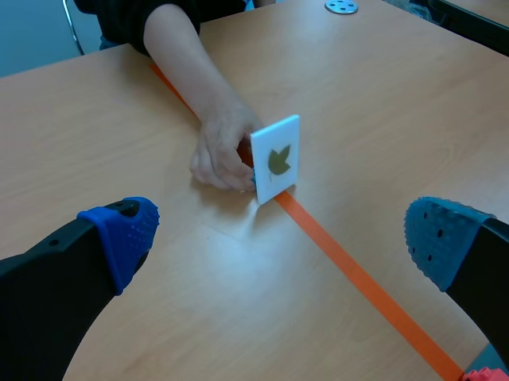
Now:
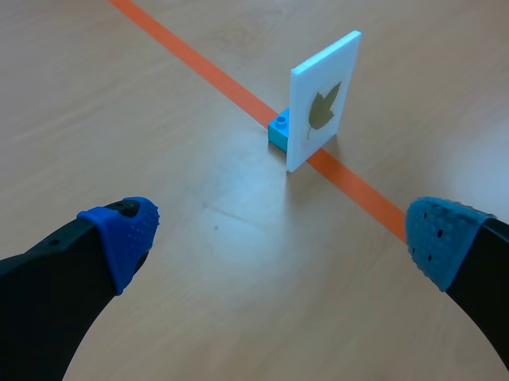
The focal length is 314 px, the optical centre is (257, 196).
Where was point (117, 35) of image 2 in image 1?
[156, 99]
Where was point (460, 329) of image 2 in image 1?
[358, 316]
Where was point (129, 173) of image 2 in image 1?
[153, 195]
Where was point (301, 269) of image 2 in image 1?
[259, 268]
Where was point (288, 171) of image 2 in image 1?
[259, 204]
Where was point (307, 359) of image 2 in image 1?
[254, 324]
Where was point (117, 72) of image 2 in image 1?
[153, 126]
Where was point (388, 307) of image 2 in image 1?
[313, 298]
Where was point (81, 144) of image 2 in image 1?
[123, 172]
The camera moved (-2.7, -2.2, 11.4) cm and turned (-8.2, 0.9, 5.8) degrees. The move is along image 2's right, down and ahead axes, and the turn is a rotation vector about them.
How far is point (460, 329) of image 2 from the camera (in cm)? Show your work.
Match in image 1: (358, 316)
Lens distortion: small
Without the rotation = (358, 316) rotated by (8.2, -0.9, -5.8) degrees = (358, 257)
Parallax in x = 358 - 460 = -102 px
Pixels from centre = 358 - 257 = 101 px
Depth = (focal length * move right - pixels from centre * move ahead) / parallax = (314 * (-2.7) - 101 * 11.4) / (-102) = (-847.8 - 1151.4) / (-102) = -1999.2 / (-102) = 19.6 cm
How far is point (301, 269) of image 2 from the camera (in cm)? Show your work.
Match in image 1: (259, 268)
Lens distortion: small
Without the rotation = (259, 268) rotated by (8.2, -0.9, -5.8) degrees = (259, 222)
Parallax in y = 222 - 269 = -47 px
Pixels from centre = 222 - 196 = 26 px
Depth = (focal length * move down - pixels from centre * move ahead) / parallax = (314 * (-2.2) - 26 * 11.4) / (-47) = (-690.8 - 296.4) / (-47) = -987.2 / (-47) = 21.0 cm
